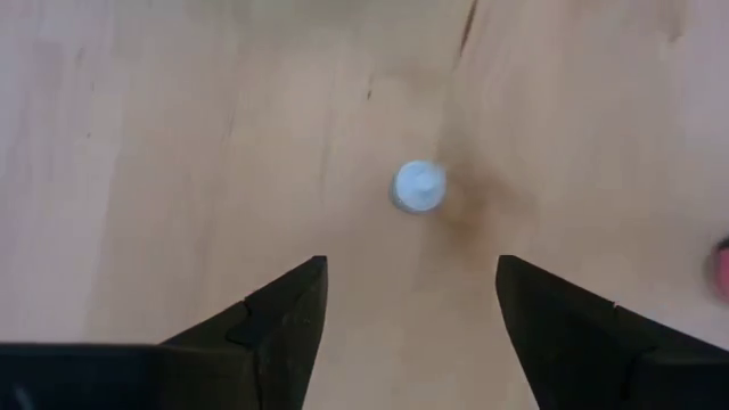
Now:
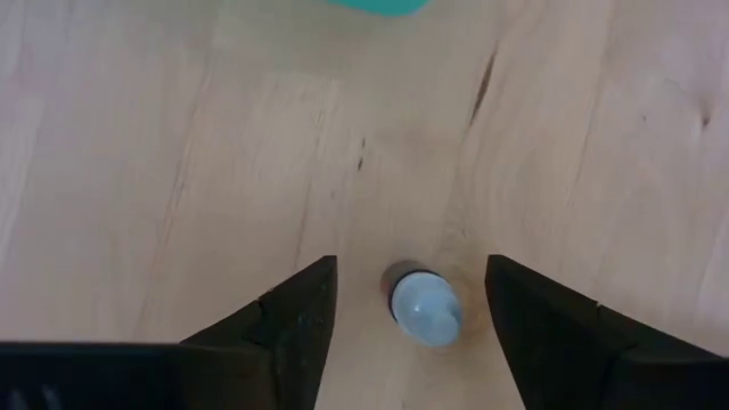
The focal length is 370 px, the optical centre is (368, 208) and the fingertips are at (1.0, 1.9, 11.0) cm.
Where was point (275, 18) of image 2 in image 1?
out of view
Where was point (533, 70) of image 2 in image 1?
[512, 6]
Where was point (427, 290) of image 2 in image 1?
[423, 171]
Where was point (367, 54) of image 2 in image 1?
[368, 7]
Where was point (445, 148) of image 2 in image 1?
[438, 79]
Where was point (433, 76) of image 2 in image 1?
[424, 21]
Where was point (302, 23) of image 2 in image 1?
out of view
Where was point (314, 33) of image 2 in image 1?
out of view
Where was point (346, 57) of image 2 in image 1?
[351, 11]
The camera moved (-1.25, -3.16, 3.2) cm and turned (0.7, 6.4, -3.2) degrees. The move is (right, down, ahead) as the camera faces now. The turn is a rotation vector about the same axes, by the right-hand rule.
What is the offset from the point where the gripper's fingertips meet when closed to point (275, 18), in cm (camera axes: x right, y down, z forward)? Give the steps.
Match in image 1: out of view, so can't triangulate
Depth ≈ 12.6 cm
Right of the camera = (x - centre x) × depth / focal length = (275 - 368) × 12.6 / 370 = -3.2 cm
Down from the camera = (y - centre y) × depth / focal length = (18 - 208) × 12.6 / 370 = -6.5 cm
From the fingertips = (right, down, depth) - fingertips = (-3.2, -6.5, 12.6) - (1.0, 1.9, 11.0) = (-4.2, -8.4, 1.6) cm
If I closed now, would that point be between the fingertips? no
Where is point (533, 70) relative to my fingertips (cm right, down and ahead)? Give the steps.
Match in image 1: (512, 6)
Lens distortion: small
Without the rotation = (512, 6) rotated by (-0.7, -6.4, 3.2) degrees = (476, 26)
Disparity in x = 476 - 533 = -57 px
Pixels from centre = 476 - 368 = 108 px
Depth = (focal length × move right - pixels from centre × move ahead) / disparity = (370 × (-1.25) - 108 × 3.2) / (-57) = (-462.5 - 345.6) / (-57) = -808.1 / (-57) = 14.2 cm
Right of the camera = (x - centre x) × depth / focal length = (533 - 368) × 14.2 / 370 = 6.3 cm
Down from the camera = (y - centre y) × depth / focal length = (70 - 208) × 14.2 / 370 = -5.3 cm
From the fingertips = (right, down, depth) - fingertips = (6.3, -5.3, 14.2) - (1.0, 1.9, 11.0) = (5.3, -7.2, 3.2) cm
If I closed now, would that point be between the fingertips? no
